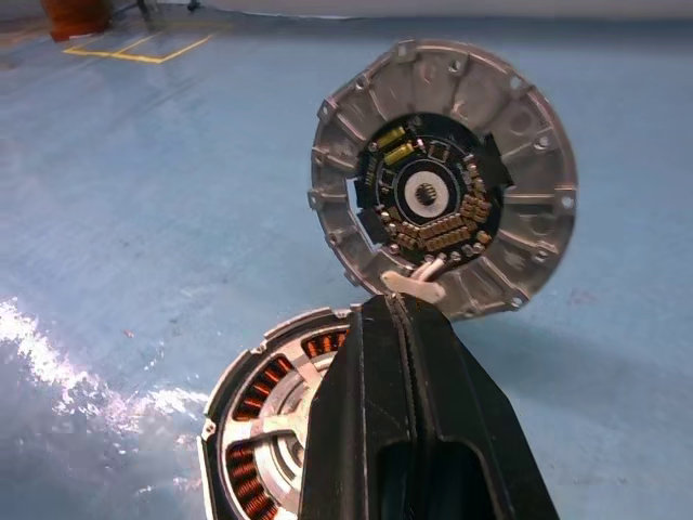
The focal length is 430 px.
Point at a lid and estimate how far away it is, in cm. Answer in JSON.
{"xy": [444, 192], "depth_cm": 14.4}
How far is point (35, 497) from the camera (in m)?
0.176
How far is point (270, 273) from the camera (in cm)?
25.1
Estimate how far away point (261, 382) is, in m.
0.163
